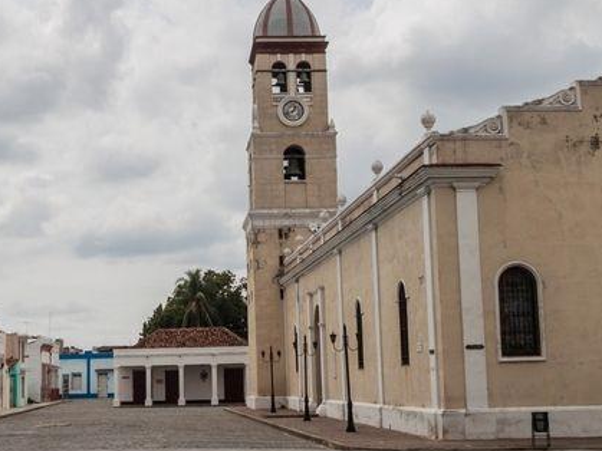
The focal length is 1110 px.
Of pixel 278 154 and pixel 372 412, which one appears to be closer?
pixel 372 412

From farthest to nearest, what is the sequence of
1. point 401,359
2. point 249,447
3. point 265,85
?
point 265,85
point 401,359
point 249,447

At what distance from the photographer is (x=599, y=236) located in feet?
95.1

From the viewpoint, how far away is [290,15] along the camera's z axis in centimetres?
5932

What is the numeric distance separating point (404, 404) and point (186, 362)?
4643 cm

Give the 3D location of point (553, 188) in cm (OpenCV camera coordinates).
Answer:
(647, -95, 2891)

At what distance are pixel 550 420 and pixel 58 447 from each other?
12.3 metres

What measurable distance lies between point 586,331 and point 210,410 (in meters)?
37.5

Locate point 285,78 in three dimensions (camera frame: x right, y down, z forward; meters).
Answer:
(-0.84, -7.78, 58.66)

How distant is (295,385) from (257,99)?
14864mm

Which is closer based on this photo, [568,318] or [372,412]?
[568,318]

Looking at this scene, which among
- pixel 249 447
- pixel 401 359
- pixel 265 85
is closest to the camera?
pixel 249 447

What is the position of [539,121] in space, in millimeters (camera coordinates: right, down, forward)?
(6171, -2708, 29153)

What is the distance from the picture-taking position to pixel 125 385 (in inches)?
3120

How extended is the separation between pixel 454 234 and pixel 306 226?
3077 cm

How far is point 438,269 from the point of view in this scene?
28.2 meters

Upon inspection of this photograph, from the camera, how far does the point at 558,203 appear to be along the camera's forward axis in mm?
28859

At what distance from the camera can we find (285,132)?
58373mm

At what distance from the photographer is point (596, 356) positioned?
2835cm

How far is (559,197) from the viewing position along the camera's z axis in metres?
28.9

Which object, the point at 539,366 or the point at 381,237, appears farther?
the point at 381,237

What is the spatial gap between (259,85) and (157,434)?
27.6 metres

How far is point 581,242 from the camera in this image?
94.8ft
